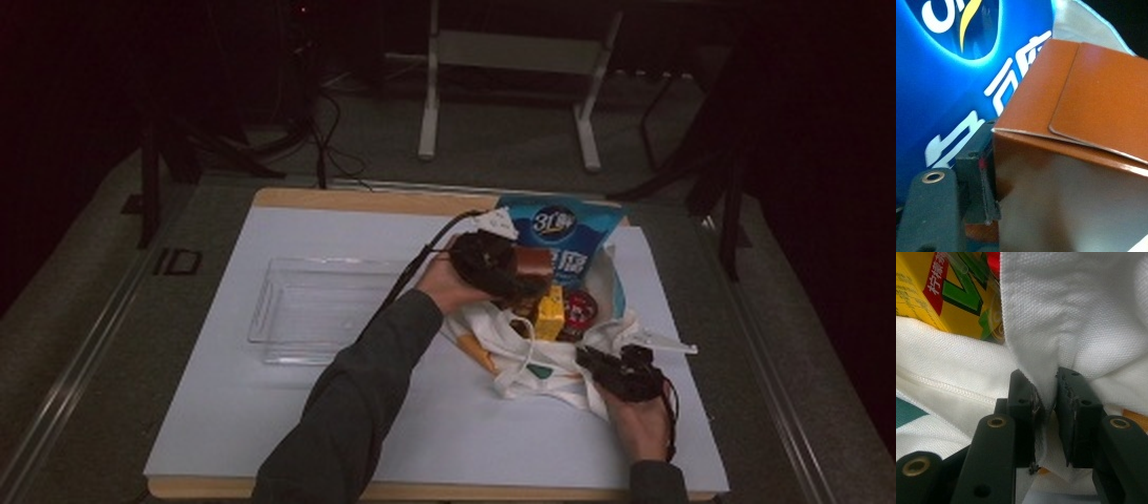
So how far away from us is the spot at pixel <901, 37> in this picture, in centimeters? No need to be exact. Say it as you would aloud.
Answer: seven centimetres
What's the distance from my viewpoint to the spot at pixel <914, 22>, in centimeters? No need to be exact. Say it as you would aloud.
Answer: seven centimetres
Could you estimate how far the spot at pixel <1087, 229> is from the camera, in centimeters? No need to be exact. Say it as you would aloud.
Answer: eight centimetres
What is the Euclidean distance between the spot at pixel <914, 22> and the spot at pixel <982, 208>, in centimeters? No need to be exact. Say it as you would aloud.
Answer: six centimetres
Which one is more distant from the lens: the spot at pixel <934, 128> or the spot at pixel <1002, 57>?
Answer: the spot at pixel <1002, 57>
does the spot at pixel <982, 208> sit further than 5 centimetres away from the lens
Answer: yes
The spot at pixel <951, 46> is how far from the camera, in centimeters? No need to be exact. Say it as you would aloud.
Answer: nine centimetres
